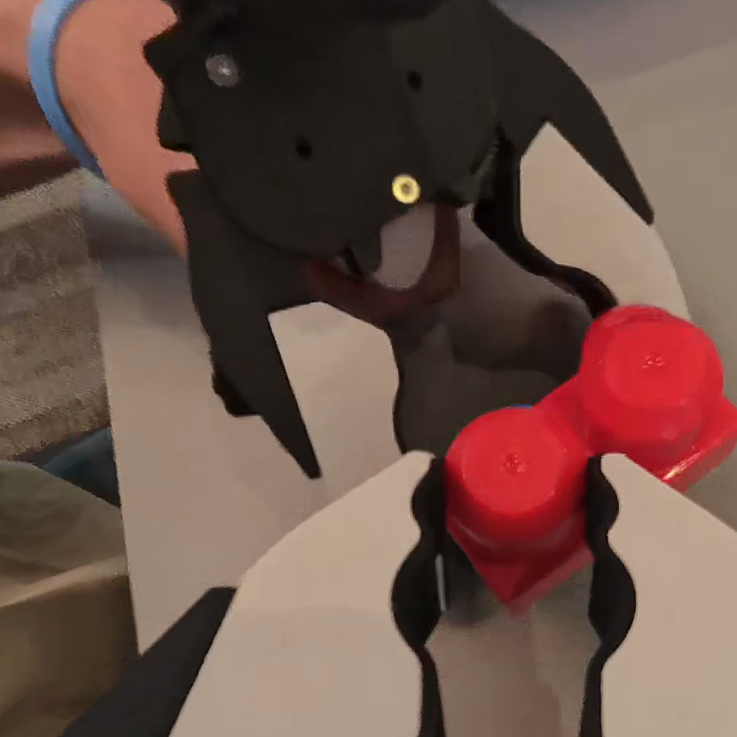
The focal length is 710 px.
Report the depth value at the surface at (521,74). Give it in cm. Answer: 18.9 centimeters
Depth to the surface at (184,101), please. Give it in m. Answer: 0.172 meters
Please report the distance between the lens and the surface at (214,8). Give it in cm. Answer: 16.3 centimeters
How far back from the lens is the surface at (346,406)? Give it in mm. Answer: 182 millimeters
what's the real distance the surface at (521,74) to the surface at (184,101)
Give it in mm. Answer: 78 millimeters
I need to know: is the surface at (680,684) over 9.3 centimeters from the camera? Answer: Nope
